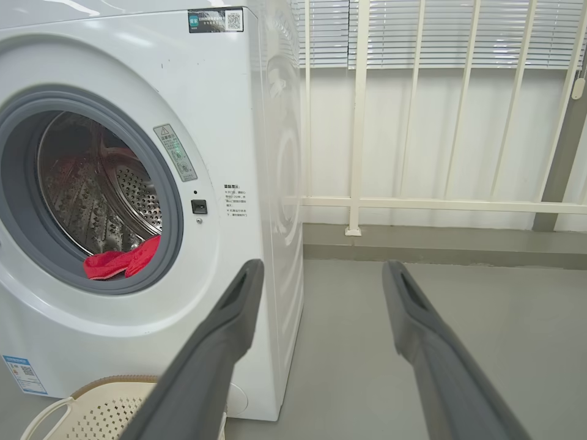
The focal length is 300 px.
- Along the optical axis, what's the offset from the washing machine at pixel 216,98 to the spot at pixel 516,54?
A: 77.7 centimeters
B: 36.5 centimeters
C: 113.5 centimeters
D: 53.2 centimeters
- A
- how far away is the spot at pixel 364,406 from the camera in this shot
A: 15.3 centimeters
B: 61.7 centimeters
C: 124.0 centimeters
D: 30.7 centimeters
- B
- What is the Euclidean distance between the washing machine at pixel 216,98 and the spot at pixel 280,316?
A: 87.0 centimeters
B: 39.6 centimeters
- B
